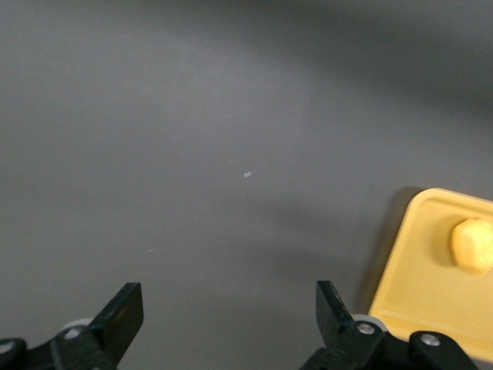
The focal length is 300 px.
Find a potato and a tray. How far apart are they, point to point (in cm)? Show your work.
Potato: at (471, 243), depth ≈ 47.2 cm
Tray: at (420, 289), depth ≈ 51.8 cm
Difference across the image ≈ 10.4 cm
Depth difference = 51.8 − 47.2 = 4.6 cm
Total distance = √(difference across the image² + depth difference²) = √(10.4² + 4.6²) = 11.4 cm
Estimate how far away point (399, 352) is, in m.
0.100
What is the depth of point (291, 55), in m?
0.466
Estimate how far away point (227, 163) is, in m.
0.501
